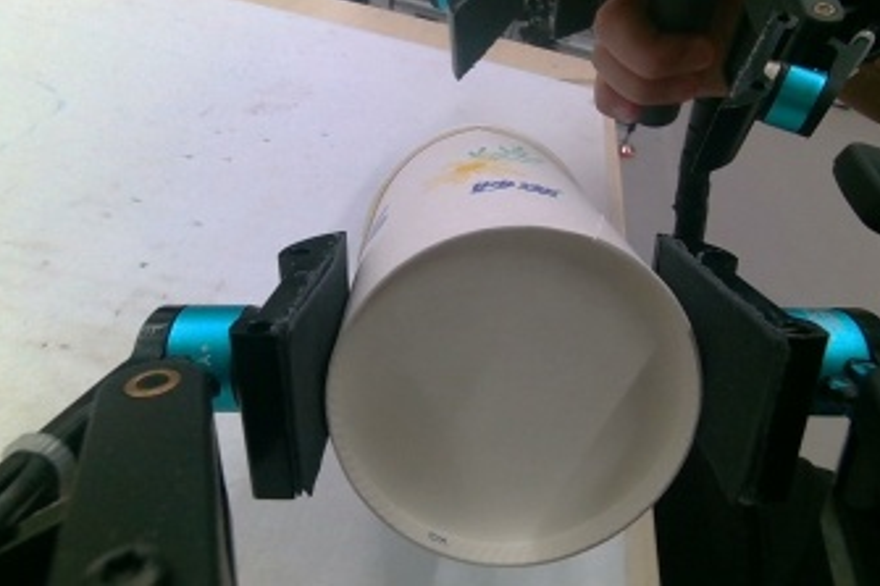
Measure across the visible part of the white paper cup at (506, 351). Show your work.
True span ~ 5.2 cm
Edges: (353, 482), (628, 247)
Span in pixels = sqrt((628 - 353)**2 + (482 - 247)**2) = 362 px
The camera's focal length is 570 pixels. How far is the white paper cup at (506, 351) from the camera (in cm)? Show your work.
Depth = focal length * true span / span in pixels = 570 * 5.2 / 362 = 8.2 cm
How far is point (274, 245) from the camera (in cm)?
25.5
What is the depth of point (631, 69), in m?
0.232
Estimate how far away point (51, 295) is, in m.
0.213
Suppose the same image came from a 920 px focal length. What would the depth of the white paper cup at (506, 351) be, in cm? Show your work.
Depth = focal length * true span / span in pixels = 920 * 5.2 / 362 = 13.2 cm
